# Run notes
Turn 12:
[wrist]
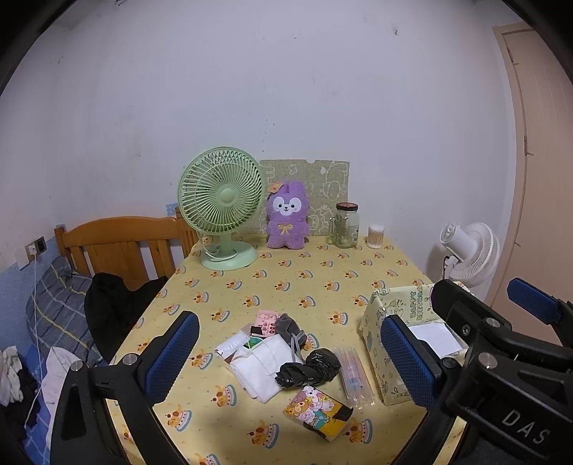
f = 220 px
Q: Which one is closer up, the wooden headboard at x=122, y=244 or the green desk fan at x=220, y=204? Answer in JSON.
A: {"result": "green desk fan"}
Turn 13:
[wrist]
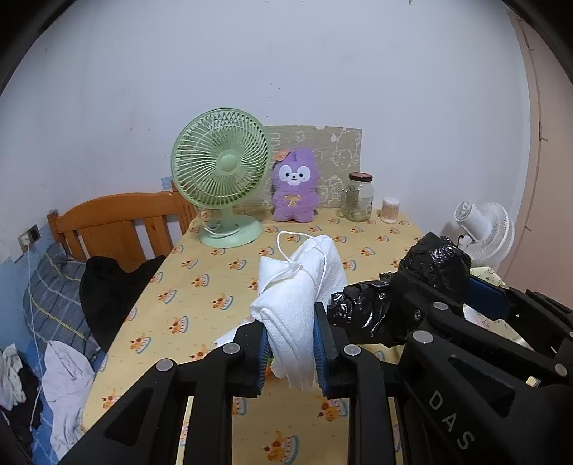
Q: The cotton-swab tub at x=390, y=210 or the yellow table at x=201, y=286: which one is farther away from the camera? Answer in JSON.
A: {"result": "cotton-swab tub"}
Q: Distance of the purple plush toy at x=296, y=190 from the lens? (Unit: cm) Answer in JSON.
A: {"result_cm": 61.1}
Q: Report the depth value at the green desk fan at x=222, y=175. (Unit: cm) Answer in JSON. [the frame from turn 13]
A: {"result_cm": 40.5}
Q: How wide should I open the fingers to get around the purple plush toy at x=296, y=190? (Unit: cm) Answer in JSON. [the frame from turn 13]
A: {"result_cm": 13.2}
